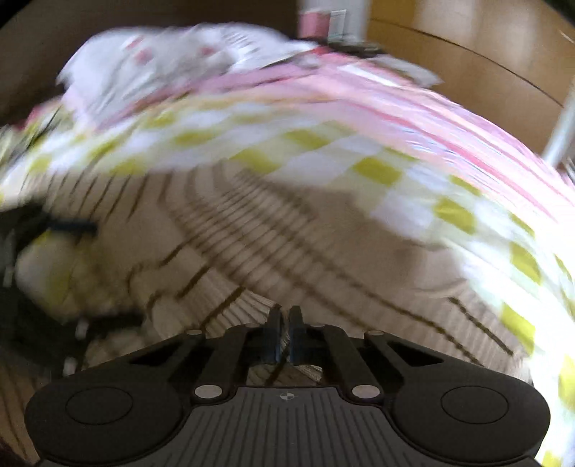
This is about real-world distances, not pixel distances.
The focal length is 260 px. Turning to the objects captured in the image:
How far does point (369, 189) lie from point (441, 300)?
0.152m

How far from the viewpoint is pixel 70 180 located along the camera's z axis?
9.34 inches

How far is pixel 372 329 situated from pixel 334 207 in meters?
0.120

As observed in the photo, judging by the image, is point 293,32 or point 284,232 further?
point 293,32

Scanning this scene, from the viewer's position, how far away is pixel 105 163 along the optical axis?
295 millimetres

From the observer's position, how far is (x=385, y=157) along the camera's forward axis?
1.169ft

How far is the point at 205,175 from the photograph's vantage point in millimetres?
253

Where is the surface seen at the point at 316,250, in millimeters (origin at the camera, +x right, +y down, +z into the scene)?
(22, 2, 212)

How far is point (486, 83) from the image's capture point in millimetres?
1222

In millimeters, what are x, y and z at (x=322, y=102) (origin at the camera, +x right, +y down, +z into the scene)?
(75, -322, 528)

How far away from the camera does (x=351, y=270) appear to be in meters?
0.202

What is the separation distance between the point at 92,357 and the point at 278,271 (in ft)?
0.508

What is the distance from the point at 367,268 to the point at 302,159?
0.176 meters

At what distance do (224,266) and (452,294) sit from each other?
185mm

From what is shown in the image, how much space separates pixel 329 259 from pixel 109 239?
0.618ft

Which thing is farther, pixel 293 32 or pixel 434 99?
pixel 293 32

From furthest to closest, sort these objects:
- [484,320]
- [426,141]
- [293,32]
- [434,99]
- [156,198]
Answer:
[293,32] → [434,99] → [426,141] → [156,198] → [484,320]

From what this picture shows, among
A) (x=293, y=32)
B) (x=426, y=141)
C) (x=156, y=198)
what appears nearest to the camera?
(x=156, y=198)

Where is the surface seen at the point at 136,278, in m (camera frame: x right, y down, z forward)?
(-0.117, 0.023, 0.181)

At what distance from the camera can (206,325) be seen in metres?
0.167

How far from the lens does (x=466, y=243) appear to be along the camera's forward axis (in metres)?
0.245

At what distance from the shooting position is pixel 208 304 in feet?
0.577

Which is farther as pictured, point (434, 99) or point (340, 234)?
point (434, 99)
